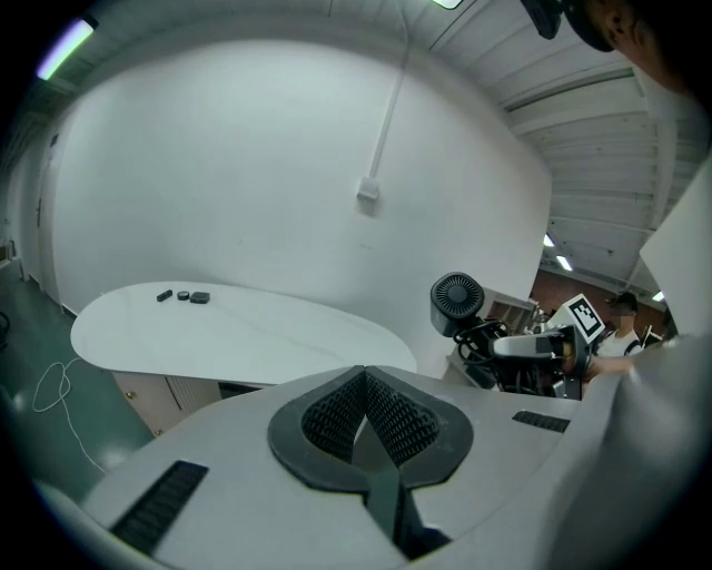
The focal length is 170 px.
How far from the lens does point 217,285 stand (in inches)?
25.97

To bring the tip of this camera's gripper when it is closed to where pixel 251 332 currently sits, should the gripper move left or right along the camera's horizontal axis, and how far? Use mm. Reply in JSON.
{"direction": "left", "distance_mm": 335}

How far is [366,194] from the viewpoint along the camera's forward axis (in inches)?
27.84

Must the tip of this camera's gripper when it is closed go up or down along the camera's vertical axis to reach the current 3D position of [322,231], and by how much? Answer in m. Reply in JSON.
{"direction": "up", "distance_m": 0.305}

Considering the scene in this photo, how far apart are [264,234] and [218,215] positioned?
0.811 ft

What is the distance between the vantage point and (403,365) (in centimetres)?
50.2

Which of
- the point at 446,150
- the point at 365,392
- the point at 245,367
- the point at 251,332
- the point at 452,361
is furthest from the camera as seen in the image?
the point at 452,361

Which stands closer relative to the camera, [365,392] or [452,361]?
[365,392]

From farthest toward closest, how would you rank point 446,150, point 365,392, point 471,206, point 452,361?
point 452,361, point 471,206, point 446,150, point 365,392

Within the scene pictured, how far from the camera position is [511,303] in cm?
106.7

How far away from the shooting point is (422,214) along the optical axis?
82.6 centimetres

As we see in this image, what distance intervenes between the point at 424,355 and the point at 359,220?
1026 mm

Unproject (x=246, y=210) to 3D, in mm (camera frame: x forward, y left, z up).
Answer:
(642, 504, 336)

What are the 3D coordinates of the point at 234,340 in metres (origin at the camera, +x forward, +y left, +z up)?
(0.399, 0.349, -0.155)

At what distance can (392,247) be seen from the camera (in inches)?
33.28

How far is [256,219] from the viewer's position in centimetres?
66.5

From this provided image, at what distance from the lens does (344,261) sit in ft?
2.66

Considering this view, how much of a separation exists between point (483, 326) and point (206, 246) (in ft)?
3.36

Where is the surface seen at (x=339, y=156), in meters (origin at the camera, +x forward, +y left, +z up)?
(0.663, 0.083, 0.596)

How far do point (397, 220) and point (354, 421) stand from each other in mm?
857

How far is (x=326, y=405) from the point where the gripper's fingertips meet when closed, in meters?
0.05

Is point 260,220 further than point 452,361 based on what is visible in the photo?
No

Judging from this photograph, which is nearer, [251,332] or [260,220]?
[251,332]

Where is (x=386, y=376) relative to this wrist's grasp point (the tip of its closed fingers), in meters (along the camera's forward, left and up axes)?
(-0.018, -0.009, -0.001)

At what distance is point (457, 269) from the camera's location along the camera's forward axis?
984mm

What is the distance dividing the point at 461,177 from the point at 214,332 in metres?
1.36

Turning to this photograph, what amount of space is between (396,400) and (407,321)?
38.88 inches
